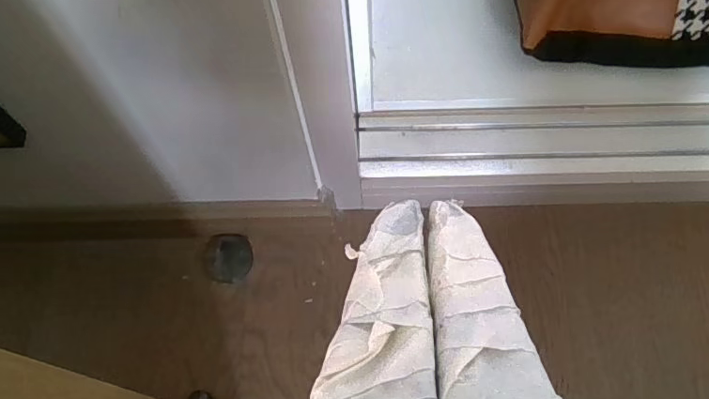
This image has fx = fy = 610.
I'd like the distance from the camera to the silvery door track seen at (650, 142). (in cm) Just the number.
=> 74.4
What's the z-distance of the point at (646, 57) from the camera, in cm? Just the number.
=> 72.9
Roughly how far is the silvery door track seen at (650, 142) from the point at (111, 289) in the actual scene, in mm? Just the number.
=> 689
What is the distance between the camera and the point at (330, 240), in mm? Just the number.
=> 784
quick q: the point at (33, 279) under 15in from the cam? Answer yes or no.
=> No
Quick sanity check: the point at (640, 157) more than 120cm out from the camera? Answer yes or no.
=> No
